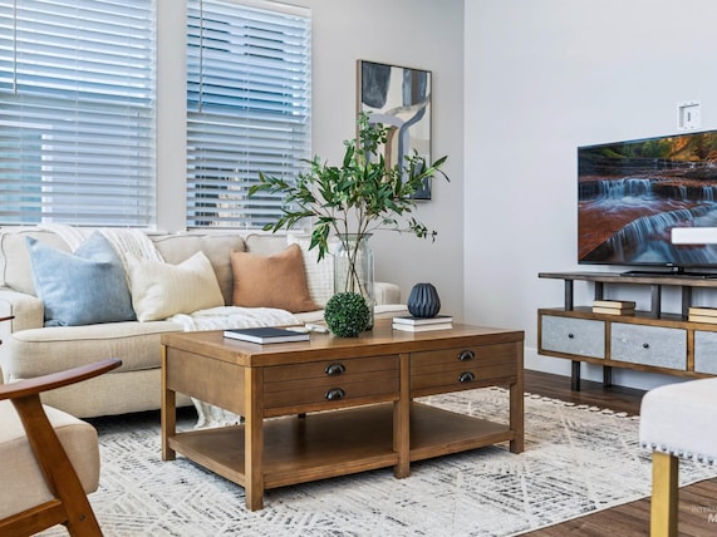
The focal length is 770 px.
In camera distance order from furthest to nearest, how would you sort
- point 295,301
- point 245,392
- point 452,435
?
point 295,301 → point 452,435 → point 245,392

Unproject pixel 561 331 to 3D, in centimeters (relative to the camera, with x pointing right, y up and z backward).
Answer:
(115, -36, -436)

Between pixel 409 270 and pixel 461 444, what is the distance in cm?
268

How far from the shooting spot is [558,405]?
3951mm

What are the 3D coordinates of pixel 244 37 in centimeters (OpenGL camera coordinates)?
(-71, 144, -475)

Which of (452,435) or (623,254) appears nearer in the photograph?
(452,435)

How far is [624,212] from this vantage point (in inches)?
171

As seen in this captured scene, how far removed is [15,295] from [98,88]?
1426 millimetres

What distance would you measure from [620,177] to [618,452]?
1878 mm

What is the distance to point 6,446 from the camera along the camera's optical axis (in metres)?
1.51

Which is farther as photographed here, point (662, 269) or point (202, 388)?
point (662, 269)

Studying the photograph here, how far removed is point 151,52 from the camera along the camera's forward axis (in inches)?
173

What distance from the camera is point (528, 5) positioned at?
5.17 metres

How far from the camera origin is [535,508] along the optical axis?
2.36 m

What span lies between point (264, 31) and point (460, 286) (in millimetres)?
2298

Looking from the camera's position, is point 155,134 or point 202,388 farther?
point 155,134

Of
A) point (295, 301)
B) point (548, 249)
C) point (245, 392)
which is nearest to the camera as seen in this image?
point (245, 392)

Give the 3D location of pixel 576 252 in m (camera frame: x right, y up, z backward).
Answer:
(1.37, 0.10, -4.83)

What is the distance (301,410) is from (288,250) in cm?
205

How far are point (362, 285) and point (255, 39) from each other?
248cm

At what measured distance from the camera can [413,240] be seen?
5.47m

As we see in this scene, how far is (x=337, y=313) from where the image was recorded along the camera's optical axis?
9.11 ft

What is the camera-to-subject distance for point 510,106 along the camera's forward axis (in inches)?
210
